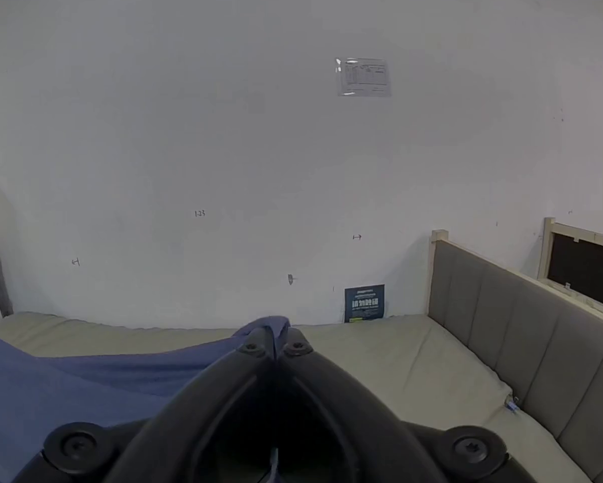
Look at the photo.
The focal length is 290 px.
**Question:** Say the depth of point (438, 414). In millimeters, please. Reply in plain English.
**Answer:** In this image, the depth of point (438, 414) is roughly 584 mm.

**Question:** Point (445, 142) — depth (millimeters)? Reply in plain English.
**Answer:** Looking through the camera, point (445, 142) is about 1078 mm away.

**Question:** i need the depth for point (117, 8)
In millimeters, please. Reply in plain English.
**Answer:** Point (117, 8) appears at a camera distance of 778 mm.

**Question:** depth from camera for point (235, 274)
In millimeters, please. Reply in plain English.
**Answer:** The z-distance from the camera to point (235, 274) is 1109 mm.

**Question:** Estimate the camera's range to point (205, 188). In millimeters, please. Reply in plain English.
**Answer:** Point (205, 188) sits 1022 mm from the camera.

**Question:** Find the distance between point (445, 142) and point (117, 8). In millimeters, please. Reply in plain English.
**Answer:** The distance of point (445, 142) from point (117, 8) is about 1579 mm.

